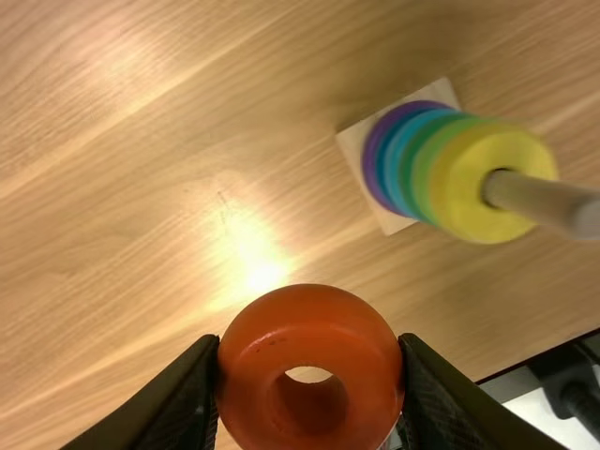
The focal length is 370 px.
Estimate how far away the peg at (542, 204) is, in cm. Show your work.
Real size ≈ 1.4 cm
Endpoints: (538, 224), (547, 181)
Apparent size = sqrt((547 - 538)^2 + (224 - 181)^2) = 44 px
Distance from the camera = focal length * real size / apparent size = 370 * 1.4 / 44 = 11.8 cm
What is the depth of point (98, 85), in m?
0.263
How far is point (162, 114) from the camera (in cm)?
26.9
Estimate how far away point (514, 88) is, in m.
0.265
